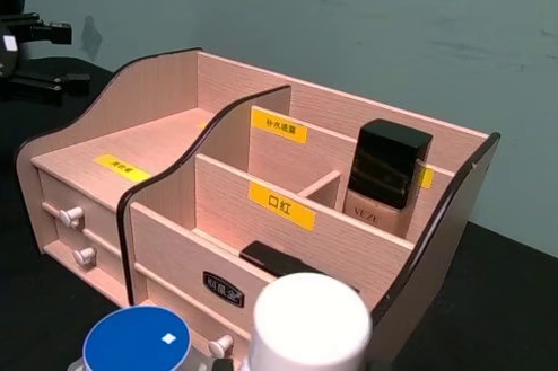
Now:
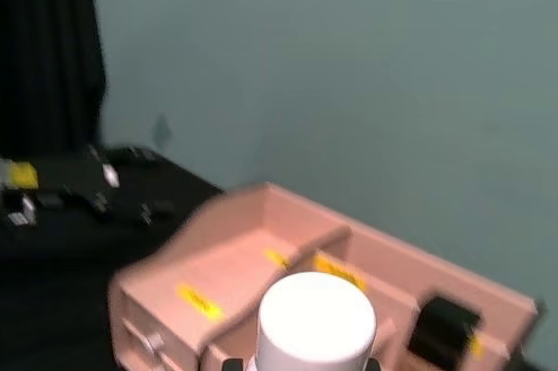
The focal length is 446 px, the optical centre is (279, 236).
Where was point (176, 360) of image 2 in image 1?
[100, 231]
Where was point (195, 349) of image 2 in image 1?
[116, 206]
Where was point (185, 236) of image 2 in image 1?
[102, 102]
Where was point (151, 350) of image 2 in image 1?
[70, 221]
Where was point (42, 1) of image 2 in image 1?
out of view
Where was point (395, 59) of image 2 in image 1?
out of view
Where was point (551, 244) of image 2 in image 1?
[506, 94]
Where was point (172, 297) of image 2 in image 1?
[89, 164]
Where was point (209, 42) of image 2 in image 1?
out of view
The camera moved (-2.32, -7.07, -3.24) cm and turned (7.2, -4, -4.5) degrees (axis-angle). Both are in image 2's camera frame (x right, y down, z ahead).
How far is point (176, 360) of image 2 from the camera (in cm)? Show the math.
Same point in image 1: (100, 231)
Lens distortion: small
Without the rotation = (100, 231) rotated by (-7.2, 4, 4.5) degrees = (133, 274)
Disparity in y = 274 - 360 = -86 px
Pixels from centre = 274 - 236 = 38 px
Depth = (focal length * move down - pixels from centre * move ahead) / disparity = (446 * (-7.07) - 38 * (-3.24)) / (-86) = (-3153.22 - (-123.12)) / (-86) = -3030.1 / (-86) = 35.2 cm
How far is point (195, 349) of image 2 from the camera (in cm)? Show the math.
Same point in image 1: (116, 206)
Lens distortion: small
Without the rotation = (116, 206) rotated by (-7.2, 4, 4.5) degrees = (151, 251)
Disparity in y = 251 - 349 = -98 px
Pixels from centre = 251 - 236 = 15 px
Depth = (focal length * move down - pixels from centre * move ahead) / disparity = (446 * (-7.07) - 15 * (-3.24)) / (-98) = (-3153.22 - (-48.6)) / (-98) = -3104.62 / (-98) = 31.7 cm
